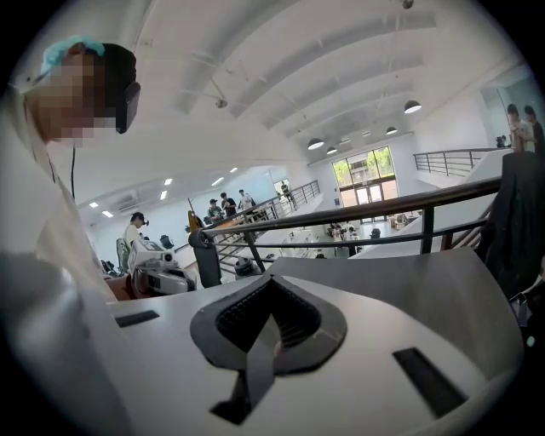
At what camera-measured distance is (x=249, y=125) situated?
375.7 cm

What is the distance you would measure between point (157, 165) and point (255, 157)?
2722mm

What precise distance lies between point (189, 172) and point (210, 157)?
0.656m

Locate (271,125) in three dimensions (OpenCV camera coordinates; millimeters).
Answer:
(6, -3344, 4235)

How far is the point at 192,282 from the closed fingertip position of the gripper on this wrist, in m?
0.162

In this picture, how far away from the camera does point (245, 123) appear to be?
3.614m

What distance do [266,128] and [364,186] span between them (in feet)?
18.206

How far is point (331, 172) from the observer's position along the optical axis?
20.904ft

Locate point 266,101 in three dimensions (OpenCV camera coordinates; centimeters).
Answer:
(-14.4, -332.4, 304.8)

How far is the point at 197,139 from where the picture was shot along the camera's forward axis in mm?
2509

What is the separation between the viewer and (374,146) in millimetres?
4906

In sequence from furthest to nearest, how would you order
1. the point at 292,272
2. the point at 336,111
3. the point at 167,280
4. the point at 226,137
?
the point at 336,111
the point at 226,137
the point at 292,272
the point at 167,280

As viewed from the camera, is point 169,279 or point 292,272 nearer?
point 169,279

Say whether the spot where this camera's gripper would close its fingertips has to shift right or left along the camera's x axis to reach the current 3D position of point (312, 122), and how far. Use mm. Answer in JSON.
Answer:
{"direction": "right", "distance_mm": 1653}

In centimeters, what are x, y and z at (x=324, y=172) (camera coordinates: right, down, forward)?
(289.7, -234.5, 656.1)

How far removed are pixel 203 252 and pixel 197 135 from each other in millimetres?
2842

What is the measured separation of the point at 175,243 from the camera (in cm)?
526.1

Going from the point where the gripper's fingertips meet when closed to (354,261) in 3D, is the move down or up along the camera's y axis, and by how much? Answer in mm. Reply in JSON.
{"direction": "down", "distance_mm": 198}

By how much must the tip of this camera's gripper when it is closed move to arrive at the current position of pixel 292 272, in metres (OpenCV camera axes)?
(0.136, 0.295, 0.625)

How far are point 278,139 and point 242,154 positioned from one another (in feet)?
7.095

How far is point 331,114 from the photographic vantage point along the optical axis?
395.7 centimetres

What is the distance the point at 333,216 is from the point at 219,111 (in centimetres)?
385.8

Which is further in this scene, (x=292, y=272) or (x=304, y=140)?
(x=304, y=140)

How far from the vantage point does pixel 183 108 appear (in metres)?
2.092

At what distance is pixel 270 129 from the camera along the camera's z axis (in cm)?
439.6

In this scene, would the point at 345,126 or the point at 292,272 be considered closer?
the point at 292,272

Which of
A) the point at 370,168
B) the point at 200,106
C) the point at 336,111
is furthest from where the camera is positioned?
the point at 370,168
